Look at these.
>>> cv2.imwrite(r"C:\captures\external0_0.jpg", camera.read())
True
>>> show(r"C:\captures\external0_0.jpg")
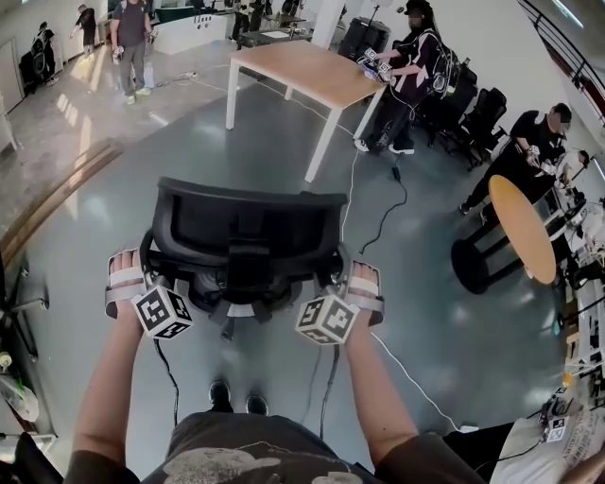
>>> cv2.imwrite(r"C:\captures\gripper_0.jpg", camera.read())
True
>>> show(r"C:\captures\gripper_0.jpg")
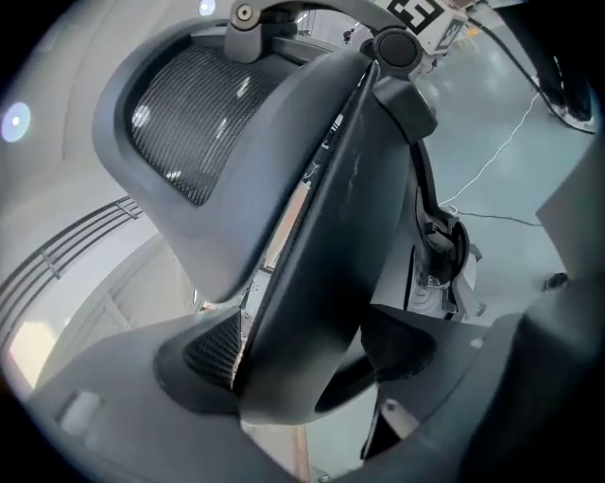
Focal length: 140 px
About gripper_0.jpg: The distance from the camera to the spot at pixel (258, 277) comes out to 17 ft.
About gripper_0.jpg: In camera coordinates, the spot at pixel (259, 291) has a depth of 16 ft.
